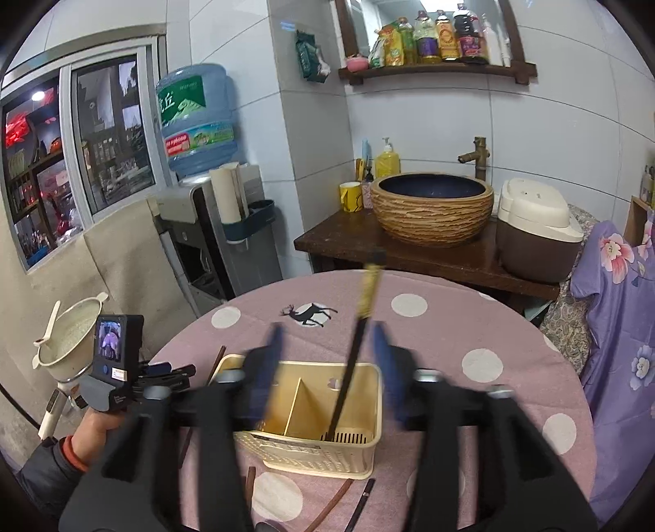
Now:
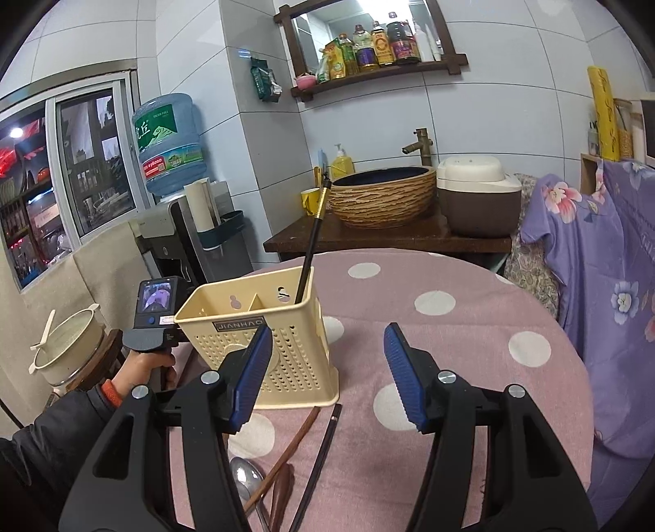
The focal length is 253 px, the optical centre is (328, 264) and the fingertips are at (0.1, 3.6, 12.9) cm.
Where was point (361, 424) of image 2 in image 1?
[392, 502]
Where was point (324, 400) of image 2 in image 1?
[357, 473]
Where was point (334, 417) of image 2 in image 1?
[366, 493]
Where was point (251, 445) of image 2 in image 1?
[276, 508]
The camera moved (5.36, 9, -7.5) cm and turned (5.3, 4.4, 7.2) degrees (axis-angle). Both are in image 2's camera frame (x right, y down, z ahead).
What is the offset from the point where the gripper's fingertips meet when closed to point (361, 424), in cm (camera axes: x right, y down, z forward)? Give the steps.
Match in image 1: (392, 502)
Lens distortion: too large to triangulate
Depth ~ 23.1 cm
Right of the camera ~ 3.5 cm
Down from the camera ~ 17.3 cm
From the fingertips = (right, down, depth) - fingertips = (3.5, 17.3, 23.1) - (0.1, 3.6, 12.9) = (3.4, 13.7, 10.2) cm
If I closed now, would that point be between the fingertips? no
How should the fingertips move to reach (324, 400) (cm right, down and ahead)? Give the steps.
Match in image 1: (357, 473)
Lens distortion: too large to triangulate
Depth ~ 26.4 cm
Right of the camera ~ -0.5 cm
Down from the camera ~ 15.9 cm
From the fingertips = (right, down, depth) - fingertips = (-0.5, 15.9, 26.4) - (0.1, 3.6, 12.9) = (-0.6, 12.3, 13.5) cm
If I closed now, would that point be between the fingertips? no
